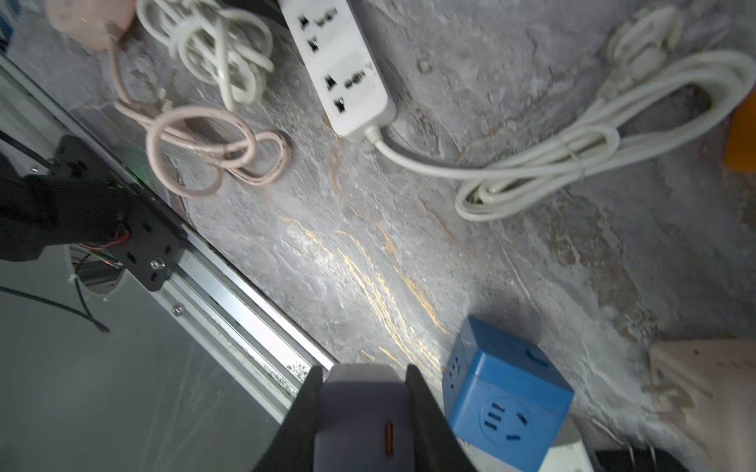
Operator: how much to nudge the hand left or right for the blue cube socket near 508,394
Tell me briefly.
Robot: Just about 3.5 inches to the right.
Operator: How far ahead of the fingertips, in the direction they point, is the blue cube socket near 508,394? Tell me briefly.
Robot: 1.8 inches.
Operator: In this camera frame, is the blue cube socket near 508,394 above or below where the gripper is pointing, i.e. should it move up or down? Tell me briefly.
Robot: Should be down.
